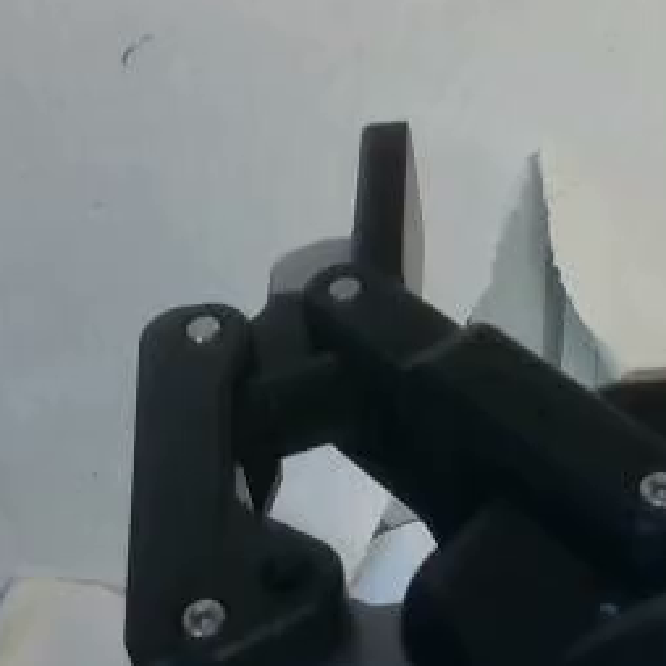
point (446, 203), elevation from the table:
0.0 in
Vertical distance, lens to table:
20.7 in
